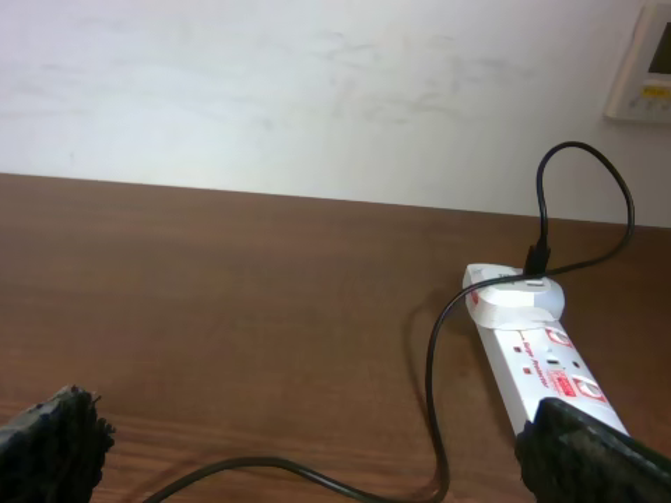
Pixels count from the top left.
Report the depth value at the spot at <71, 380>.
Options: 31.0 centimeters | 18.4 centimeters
31.0 centimeters
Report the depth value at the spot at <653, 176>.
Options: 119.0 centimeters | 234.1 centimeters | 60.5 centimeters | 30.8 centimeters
60.5 centimeters
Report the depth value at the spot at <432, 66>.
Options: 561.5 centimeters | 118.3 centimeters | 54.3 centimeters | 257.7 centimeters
54.3 centimeters
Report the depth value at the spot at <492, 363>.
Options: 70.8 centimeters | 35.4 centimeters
35.4 centimeters
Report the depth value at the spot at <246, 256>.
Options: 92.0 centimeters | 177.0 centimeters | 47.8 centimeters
47.8 centimeters
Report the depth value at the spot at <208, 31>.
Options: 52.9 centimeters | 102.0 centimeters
52.9 centimeters
